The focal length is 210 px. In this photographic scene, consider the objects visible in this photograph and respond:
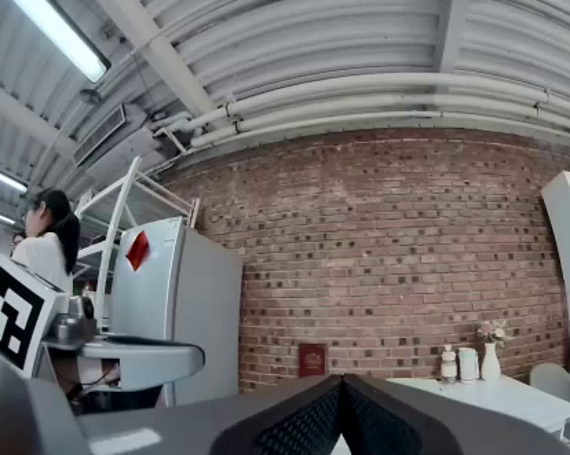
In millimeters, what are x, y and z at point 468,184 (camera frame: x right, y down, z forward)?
(1168, -350, 1044)

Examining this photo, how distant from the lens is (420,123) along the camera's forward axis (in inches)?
54.11

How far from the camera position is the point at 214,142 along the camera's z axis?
182.3 cm

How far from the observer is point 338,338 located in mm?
1011

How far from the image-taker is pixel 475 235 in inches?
35.80

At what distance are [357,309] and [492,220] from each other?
1.039 meters

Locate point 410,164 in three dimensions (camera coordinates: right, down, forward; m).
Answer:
(0.831, -0.475, 1.264)

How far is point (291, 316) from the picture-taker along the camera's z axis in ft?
3.842

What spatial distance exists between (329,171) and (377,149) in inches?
15.45

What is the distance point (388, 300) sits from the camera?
983mm

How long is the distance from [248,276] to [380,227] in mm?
914

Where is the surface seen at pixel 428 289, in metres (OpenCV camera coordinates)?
(0.776, 0.319, 0.914)

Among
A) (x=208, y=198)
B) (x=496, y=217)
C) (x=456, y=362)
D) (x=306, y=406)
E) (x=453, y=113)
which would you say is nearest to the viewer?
(x=306, y=406)

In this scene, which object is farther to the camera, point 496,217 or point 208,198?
point 208,198

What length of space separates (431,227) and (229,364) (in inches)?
57.42

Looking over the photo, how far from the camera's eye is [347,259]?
3.852 feet

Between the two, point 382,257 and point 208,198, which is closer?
point 382,257

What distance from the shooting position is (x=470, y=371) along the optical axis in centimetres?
56.2

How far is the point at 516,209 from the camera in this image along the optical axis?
33.13 inches

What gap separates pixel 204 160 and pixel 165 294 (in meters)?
1.628

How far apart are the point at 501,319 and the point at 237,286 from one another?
160.1 centimetres

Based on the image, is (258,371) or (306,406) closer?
(306,406)

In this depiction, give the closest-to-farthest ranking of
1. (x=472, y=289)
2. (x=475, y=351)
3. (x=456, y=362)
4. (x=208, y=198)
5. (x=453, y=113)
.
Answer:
(x=475, y=351), (x=456, y=362), (x=472, y=289), (x=453, y=113), (x=208, y=198)
